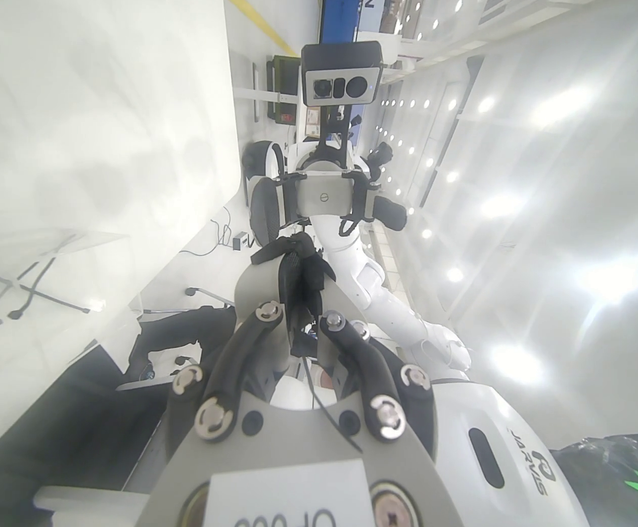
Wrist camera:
Q: Give the 3D distance separating the spot at (x=86, y=496) and the spot at (x=460, y=507). Report lengths in m. Answer in JSON.
A: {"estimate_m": 0.60}
Q: Find the real distance, not the image one, between the spot at (x=400, y=18) and the spot at (x=501, y=97). Report lengths in m. Answer in JSON.
A: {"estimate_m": 2.79}
Q: Is it the spot at (x=206, y=227) or the spot at (x=571, y=387) that's closer to the camera? Answer in JSON.
A: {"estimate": "spot at (x=206, y=227)"}
